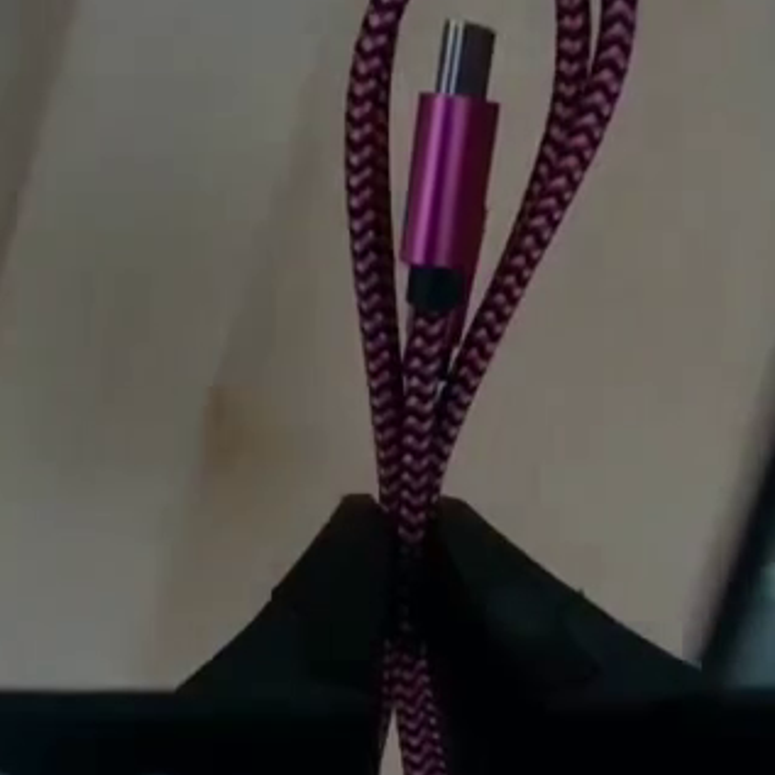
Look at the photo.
Prompt: What would the pink USB plug at (458,116) measure tip to tip in inches? Number only.
Response: 1.2

Prompt: What's the z-distance of the pink USB plug at (458,116) from the camera in inches? Number only.
Response: 3.4

